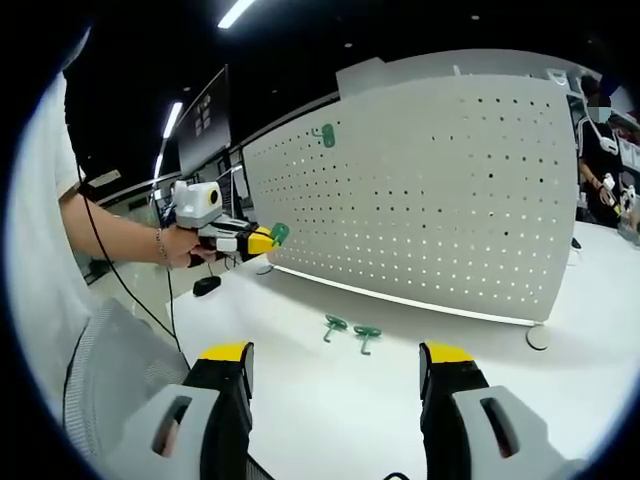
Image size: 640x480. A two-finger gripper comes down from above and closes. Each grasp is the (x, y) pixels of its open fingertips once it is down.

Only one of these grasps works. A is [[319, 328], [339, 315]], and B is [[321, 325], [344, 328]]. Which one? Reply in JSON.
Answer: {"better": "A", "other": "slips"}

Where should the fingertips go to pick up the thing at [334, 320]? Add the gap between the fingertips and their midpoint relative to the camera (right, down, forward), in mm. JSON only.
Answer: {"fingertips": [[323, 340], [345, 316]], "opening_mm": 68, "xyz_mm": [6, 141, 342]}

